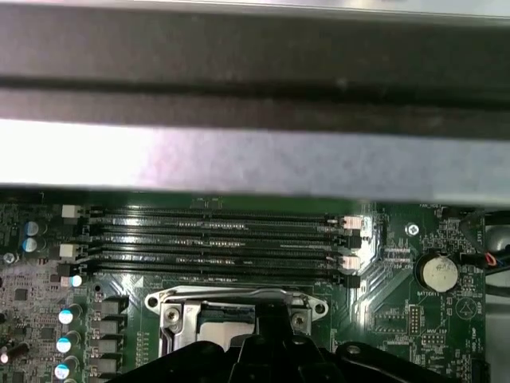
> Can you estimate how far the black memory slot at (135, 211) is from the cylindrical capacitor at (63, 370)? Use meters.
~0.091m
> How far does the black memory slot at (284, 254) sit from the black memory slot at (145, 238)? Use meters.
~0.078m
